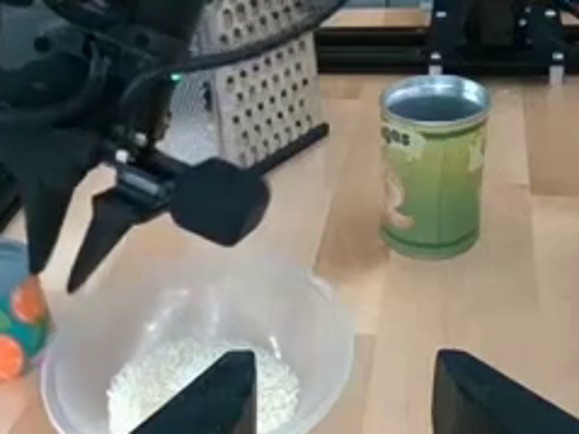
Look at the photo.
### Which has more distance from the camera: the metal grater at (243, 105) or the bowl at (248, 297)?
metal grater

### Tell me the width of the green can at (437, 105) in the real world. Answer in cm.
5.8

### dist the metal grater at (243, 105) to the green can at (437, 105)? Answer in cm.
15.6

### Okay, and how long is the green can at (437, 105)? Answer in cm.
11.6

### Can you tell how far the green can at (437, 105) is from the camera? Answer in cm.
49.4

